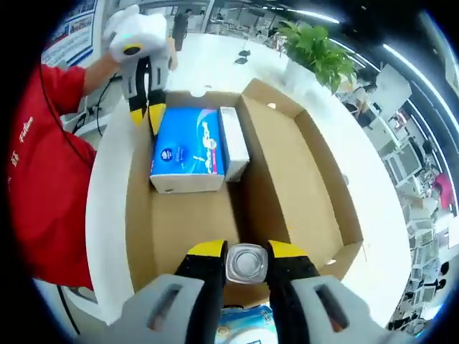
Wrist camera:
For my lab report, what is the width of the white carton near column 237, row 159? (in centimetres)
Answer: ~3.2 centimetres.
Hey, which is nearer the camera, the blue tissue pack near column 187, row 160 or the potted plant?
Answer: The blue tissue pack.
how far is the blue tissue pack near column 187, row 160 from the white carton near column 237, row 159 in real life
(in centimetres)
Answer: ~6.5 centimetres.
